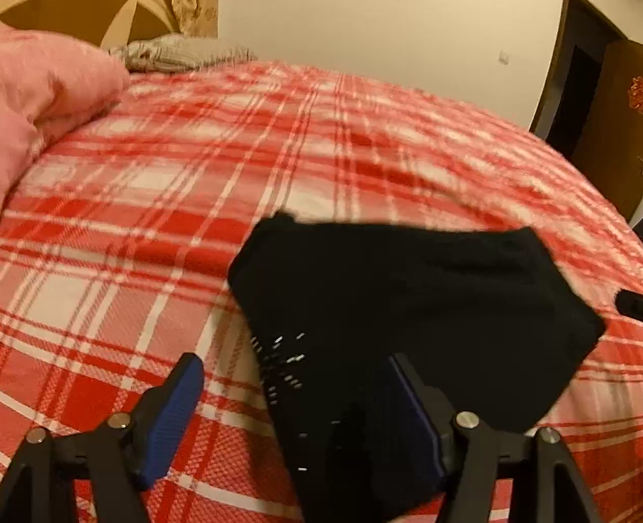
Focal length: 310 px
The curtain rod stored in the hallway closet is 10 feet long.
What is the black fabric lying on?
It is lying on the red and white plaid bed cover.
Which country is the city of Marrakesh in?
Marrakesh is in Morocco.
how far the red plaid bed at 199,174 from the grey pillow at 184,52
approx. 85.3 centimetres
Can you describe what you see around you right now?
I'm looking across a bed with a red and white plaid cover, and a piece of black fabric is lying on it in front of my gripper. Something soft and pink is at the left edge, with a greyish pillow farther back. Behind the bed are a pale wall and a doorway on the right.
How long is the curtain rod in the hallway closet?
10 feet
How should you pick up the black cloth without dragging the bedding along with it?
Pinch just a raised fold or edge of the black cloth and lift it gently straight up.
